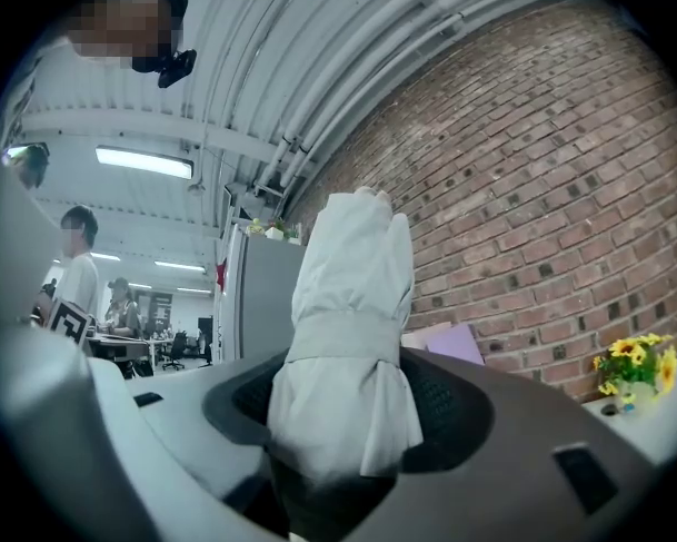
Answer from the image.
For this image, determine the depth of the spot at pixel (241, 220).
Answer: about 1226 mm
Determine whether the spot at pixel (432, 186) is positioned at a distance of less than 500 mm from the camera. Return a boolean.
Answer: false
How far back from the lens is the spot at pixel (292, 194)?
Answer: about 2094 mm
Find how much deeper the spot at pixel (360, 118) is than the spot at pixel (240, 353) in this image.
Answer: about 586 mm
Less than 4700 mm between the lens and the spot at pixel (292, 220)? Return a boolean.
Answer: true
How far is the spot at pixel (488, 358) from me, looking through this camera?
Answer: about 395 mm
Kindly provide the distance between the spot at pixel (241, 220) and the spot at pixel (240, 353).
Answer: about 1086 mm
